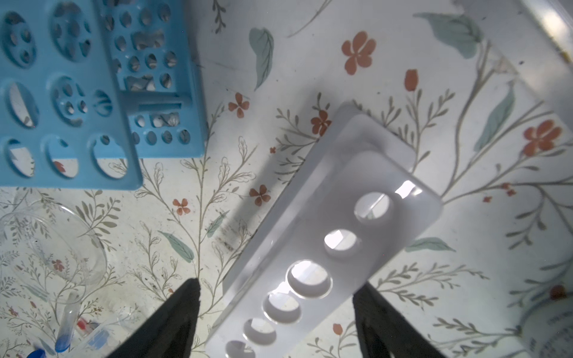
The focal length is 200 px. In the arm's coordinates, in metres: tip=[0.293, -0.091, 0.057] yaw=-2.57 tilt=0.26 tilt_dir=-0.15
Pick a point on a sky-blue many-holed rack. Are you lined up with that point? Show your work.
Sky-blue many-holed rack: pixel (102, 95)
Spot straight below the gripper: (274, 287)
Gap right in the image ≈ -0.059 m
Gap up in the image ≈ 0.080 m
Image right, in the arm's axes = (cos(yaw), sin(yaw)) = (cos(-2.57), sin(-2.57)) = (-0.841, -0.541)
Image up, in the arm's axes = (-sin(yaw), cos(yaw)) = (0.541, -0.841)
Move = gap right × image right + gap up × image up = -0.059 × (-0.841, -0.541) + 0.080 × (0.541, -0.841) = (0.093, -0.035) m
New position = tip + move = (0.293, -0.091) + (0.093, -0.035) = (0.386, -0.126) m
Distance to move = √(0.093² + (-0.035)²) = 0.099 m
Lined up (within 0.02 m)? 0.099 ≥ 0.02, so no
